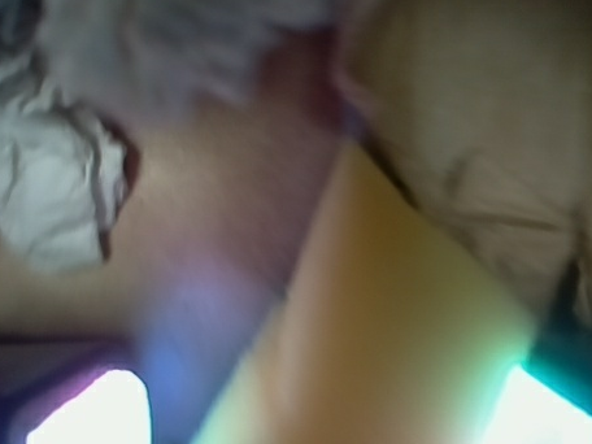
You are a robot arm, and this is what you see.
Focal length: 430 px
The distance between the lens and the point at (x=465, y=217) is 7.4 cm.
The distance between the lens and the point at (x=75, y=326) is 7.3 cm.
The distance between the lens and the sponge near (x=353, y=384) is 7.4 cm.
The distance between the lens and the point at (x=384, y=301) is 7.4 cm.
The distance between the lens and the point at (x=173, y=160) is 7.2 cm.
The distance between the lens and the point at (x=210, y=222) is 7.3 cm.
